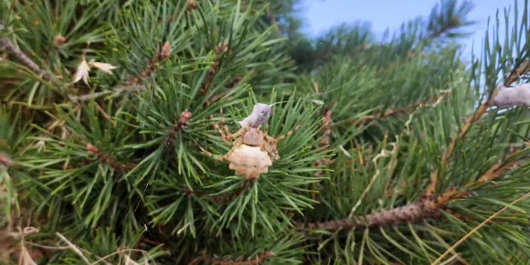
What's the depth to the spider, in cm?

20.5 centimeters.

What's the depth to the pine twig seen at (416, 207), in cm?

24.5 centimeters.

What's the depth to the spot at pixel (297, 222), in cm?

26.1 centimeters.

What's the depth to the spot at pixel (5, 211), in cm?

21.1 centimeters.

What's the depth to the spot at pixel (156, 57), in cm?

22.3 centimeters.

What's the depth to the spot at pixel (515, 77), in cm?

22.6 centimeters.

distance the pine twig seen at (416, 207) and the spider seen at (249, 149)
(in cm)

7.6 centimeters.

